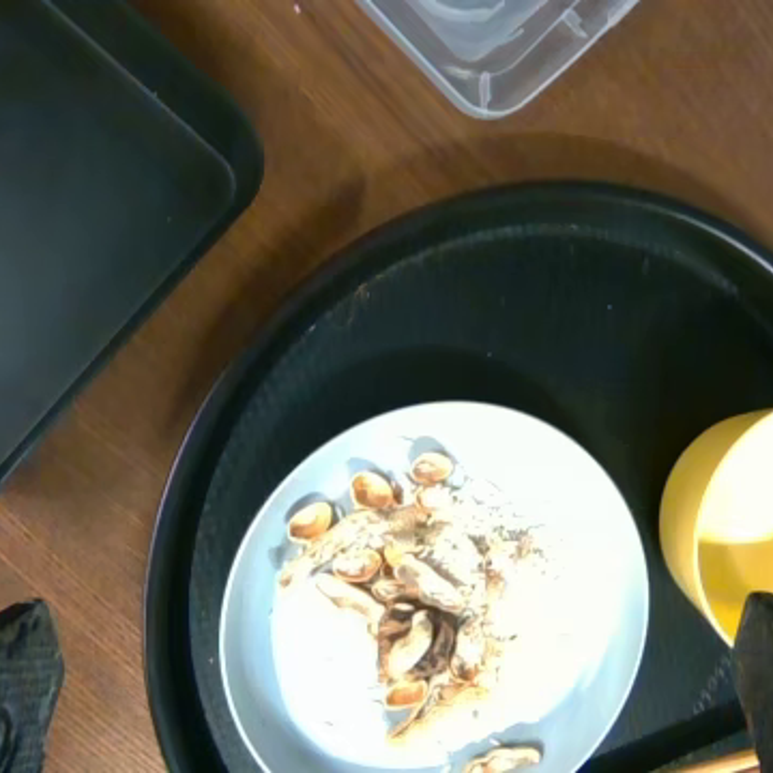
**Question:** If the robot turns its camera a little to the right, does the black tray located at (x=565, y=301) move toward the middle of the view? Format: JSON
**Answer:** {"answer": "yes"}

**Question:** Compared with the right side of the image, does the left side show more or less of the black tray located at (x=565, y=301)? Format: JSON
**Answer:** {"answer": "less"}

